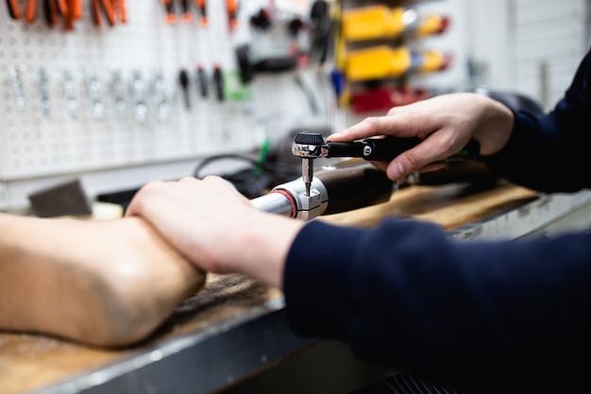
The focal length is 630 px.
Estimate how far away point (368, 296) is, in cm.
53.3
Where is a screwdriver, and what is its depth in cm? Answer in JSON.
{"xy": [185, 87], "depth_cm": 136.8}
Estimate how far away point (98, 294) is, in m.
0.549
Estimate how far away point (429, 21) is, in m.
1.916
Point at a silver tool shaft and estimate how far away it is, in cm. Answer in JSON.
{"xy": [308, 173], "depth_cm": 73.0}
